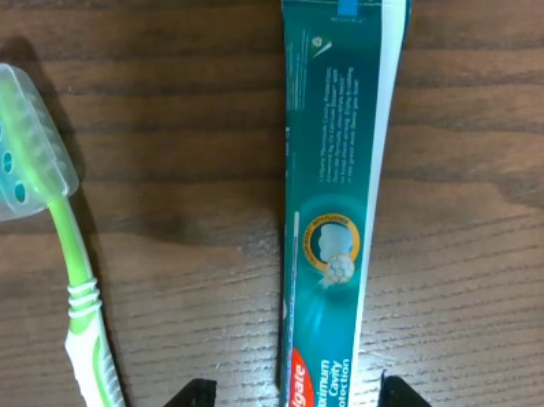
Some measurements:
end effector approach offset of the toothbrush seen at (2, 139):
3.8 cm
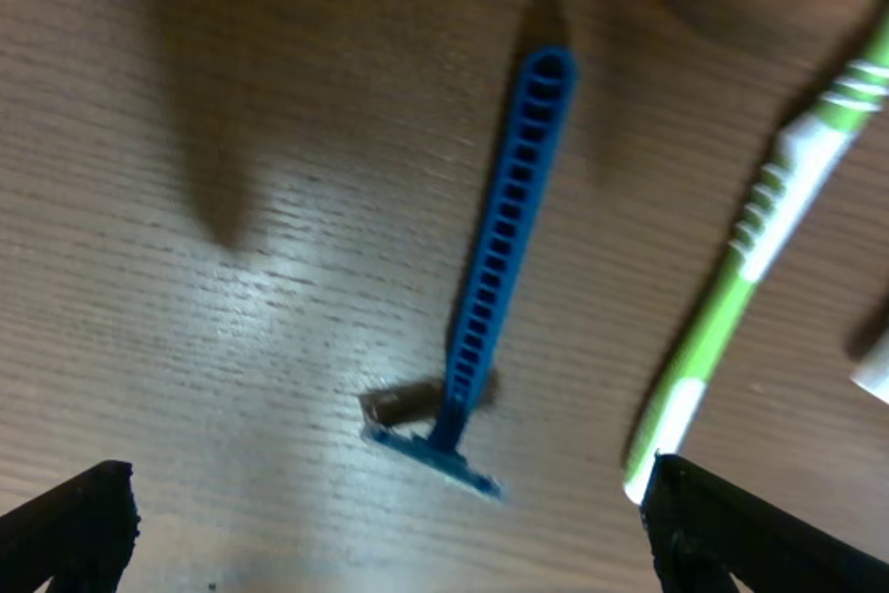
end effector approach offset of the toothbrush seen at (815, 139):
5.1 cm
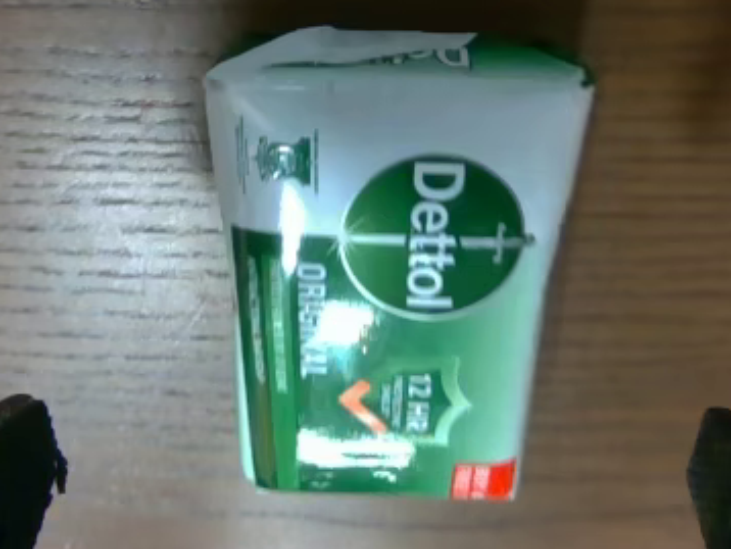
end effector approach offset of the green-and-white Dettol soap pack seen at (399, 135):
1.7 cm
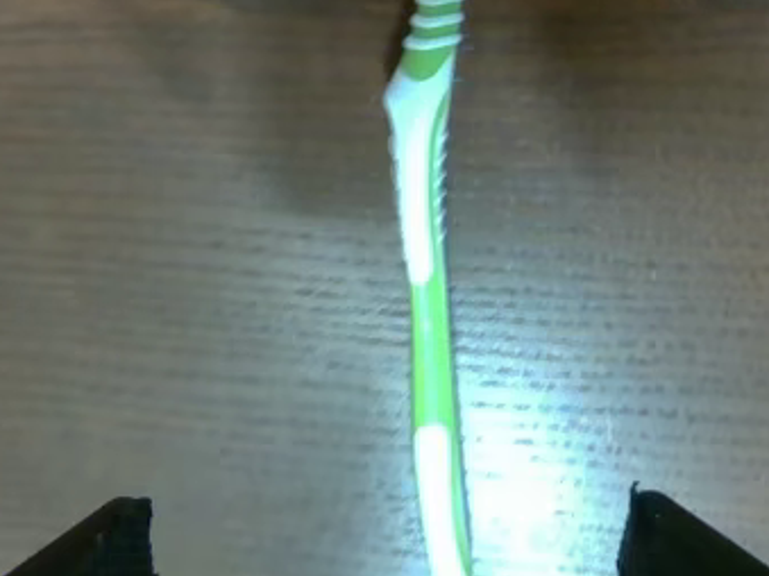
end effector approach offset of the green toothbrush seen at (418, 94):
5.6 cm
